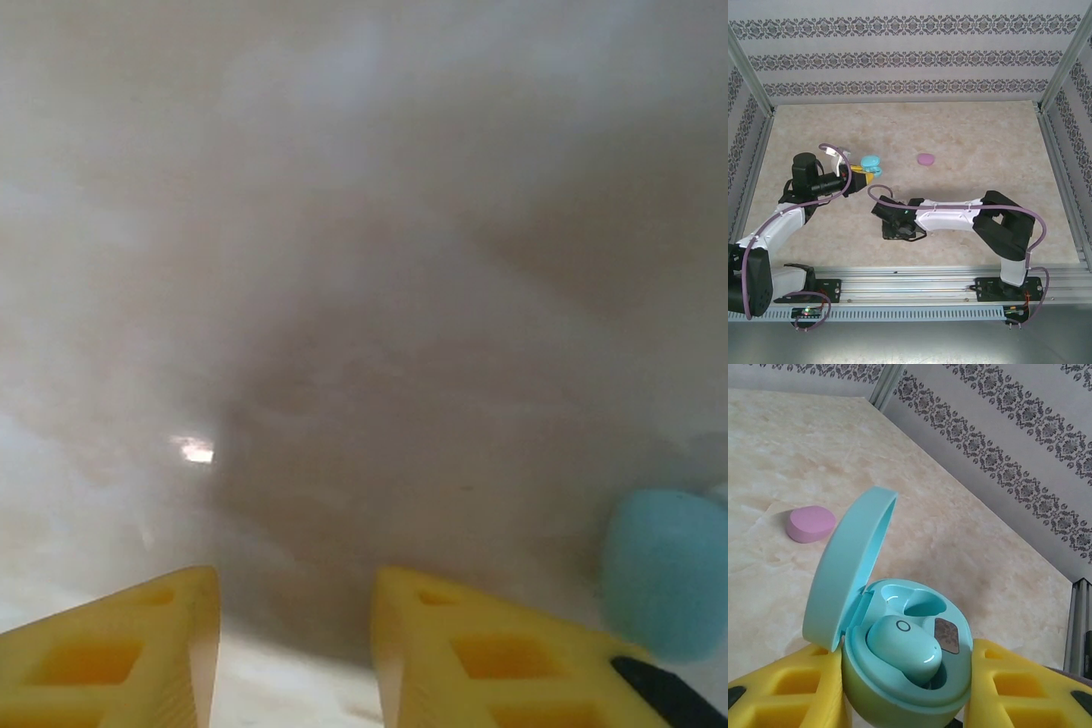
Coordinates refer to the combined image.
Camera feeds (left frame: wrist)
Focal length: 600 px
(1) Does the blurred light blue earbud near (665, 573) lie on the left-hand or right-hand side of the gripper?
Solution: Right.
